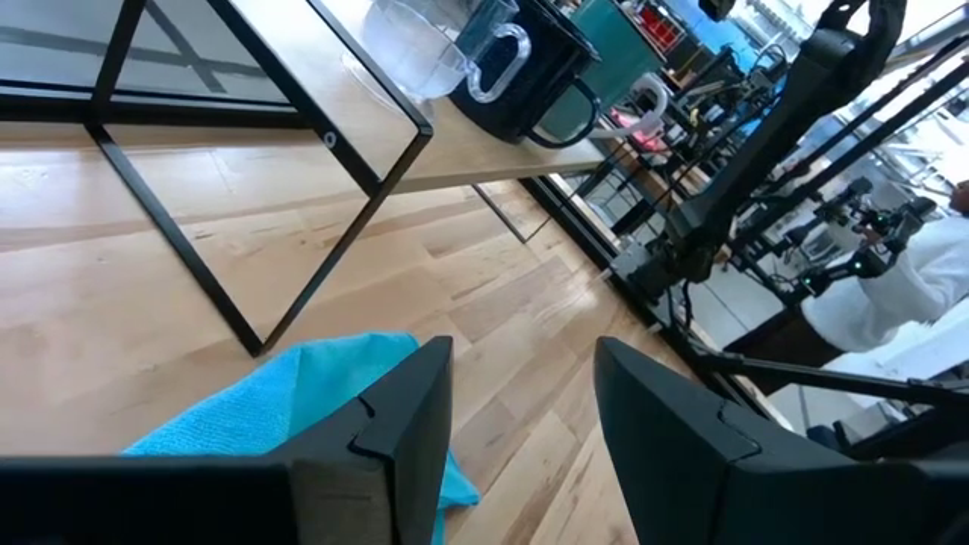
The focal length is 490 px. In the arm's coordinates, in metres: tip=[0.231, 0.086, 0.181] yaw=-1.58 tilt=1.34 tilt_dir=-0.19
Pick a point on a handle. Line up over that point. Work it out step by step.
Handle: pixel (506, 31)
Going straight down, the gripper lands: below the picture
Offset right in the picture ≈ -0.017 m
Offset up in the picture ≈ 0.226 m
Picture right, in the arm's axes = (cos(yaw), sin(yaw)) = (cos(-1.58), sin(-1.58)) = (-0.009, -1.000)
Picture up, in the arm's axes = (-sin(yaw), cos(yaw)) = (1.000, -0.009)
Move = offset right · picture right + offset up · picture up = -0.017 · (-0.009, -1.000) + 0.226 · (1.000, -0.009) = (0.226, 0.015) m
Goal = tip + move = (0.231, 0.086) + (0.226, 0.015) = (0.457, 0.101) m
Length of the move = √(0.226² + 0.015²) = 0.226 m
Lined up before the move (within 0.02 m)? 0.226 ≥ 0.02, so no
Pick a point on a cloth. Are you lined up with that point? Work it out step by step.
Cloth: pixel (318, 376)
Going straight down, the gripper lands: below the picture
Offset right in the picture ≈ -0.005 m
Offset up in the picture ≈ 0.120 m
Picture right, in the arm's axes = (cos(yaw), sin(yaw)) = (cos(-1.58), sin(-1.58)) = (-0.009, -1.000)
Picture up, in the arm's axes = (-sin(yaw), cos(yaw)) = (1.000, -0.009)
Move = offset right · picture right + offset up · picture up = -0.005 · (-0.009, -1.000) + 0.120 · (1.000, -0.009) = (0.120, 0.004) m
Goal = tip + move = (0.231, 0.086) + (0.120, 0.004) = (0.351, 0.090) m
Length of the move = √(0.120² + 0.004²) = 0.120 m
Lined up (within 0.02 m)? 0.120 ≥ 0.02, so no
